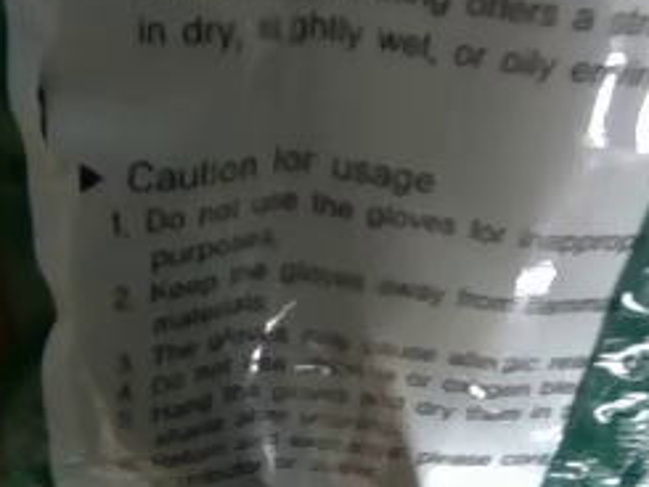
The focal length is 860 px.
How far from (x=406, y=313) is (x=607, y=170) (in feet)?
0.08

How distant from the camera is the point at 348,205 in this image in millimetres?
81

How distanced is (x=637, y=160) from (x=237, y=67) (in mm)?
39

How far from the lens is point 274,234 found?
0.268 ft

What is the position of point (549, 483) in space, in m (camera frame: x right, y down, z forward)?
(0.026, 0.028, 0.099)

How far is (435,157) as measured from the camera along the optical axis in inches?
3.11

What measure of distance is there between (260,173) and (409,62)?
0.65 inches

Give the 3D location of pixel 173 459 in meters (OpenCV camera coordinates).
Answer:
(-0.016, 0.023, 0.089)

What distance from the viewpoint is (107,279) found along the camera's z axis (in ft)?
0.26

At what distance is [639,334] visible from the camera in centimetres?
9.3

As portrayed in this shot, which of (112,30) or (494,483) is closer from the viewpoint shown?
(112,30)

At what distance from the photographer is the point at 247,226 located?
81 millimetres

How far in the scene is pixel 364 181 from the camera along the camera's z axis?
0.08 metres

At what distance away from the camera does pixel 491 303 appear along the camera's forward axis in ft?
0.28

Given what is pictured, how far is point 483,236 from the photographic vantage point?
0.271 feet

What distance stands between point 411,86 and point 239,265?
2.3 centimetres

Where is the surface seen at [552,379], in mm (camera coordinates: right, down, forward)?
(24, 15, 92)
